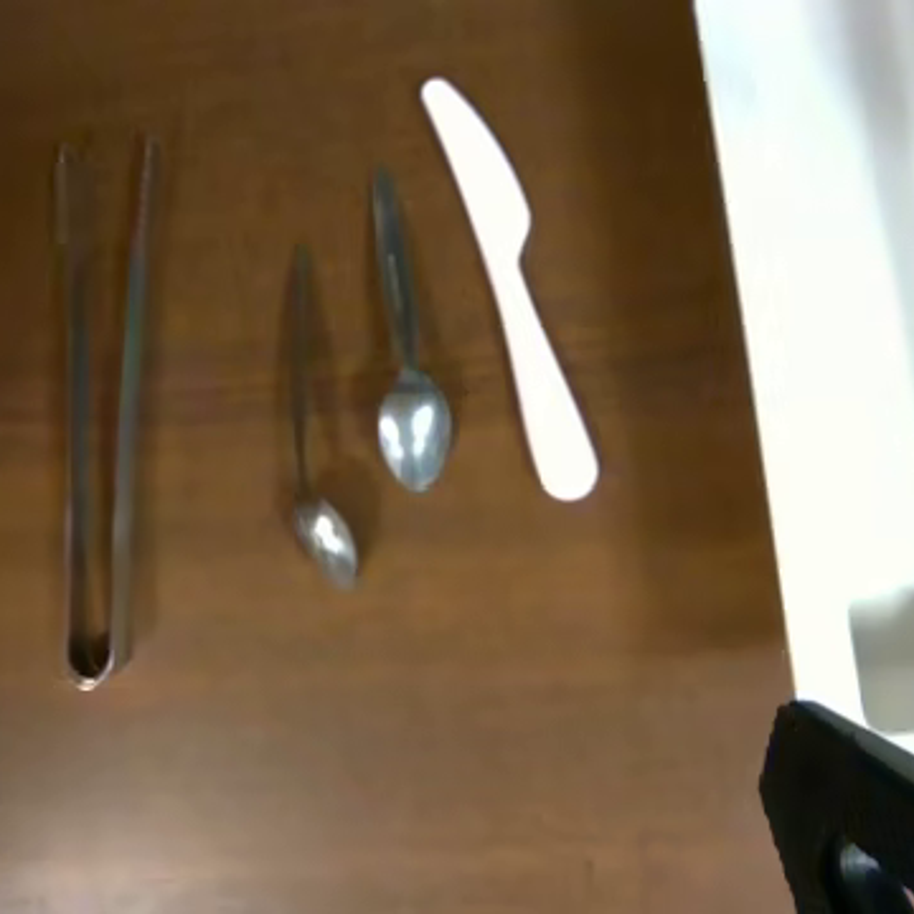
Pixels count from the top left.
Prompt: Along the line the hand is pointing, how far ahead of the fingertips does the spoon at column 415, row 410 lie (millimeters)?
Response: 217 millimeters.

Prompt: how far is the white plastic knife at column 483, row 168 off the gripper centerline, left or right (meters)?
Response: Right: 0.040 meters.

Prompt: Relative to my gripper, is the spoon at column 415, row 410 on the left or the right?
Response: Right.

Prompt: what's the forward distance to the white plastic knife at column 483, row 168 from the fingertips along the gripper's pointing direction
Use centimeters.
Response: 27.1 centimeters.

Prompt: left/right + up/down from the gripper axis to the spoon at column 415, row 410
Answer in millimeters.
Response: Right: 13 millimeters, down: 48 millimeters.

